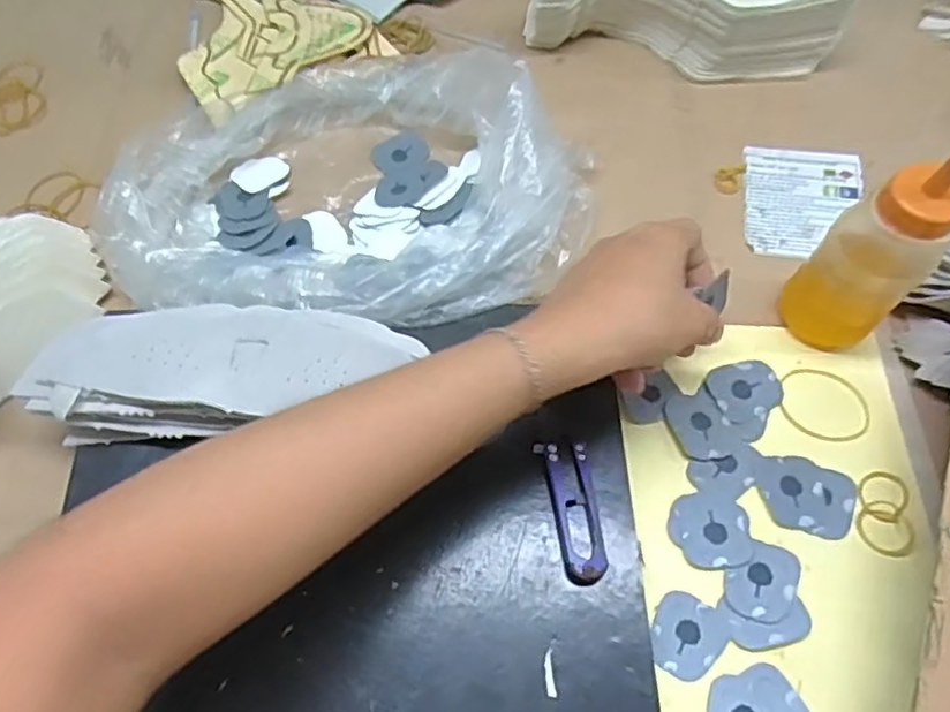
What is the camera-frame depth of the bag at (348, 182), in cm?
46.7
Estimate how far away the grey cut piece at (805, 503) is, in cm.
37.7
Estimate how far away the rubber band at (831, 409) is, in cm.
40.0
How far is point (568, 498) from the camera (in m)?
0.352
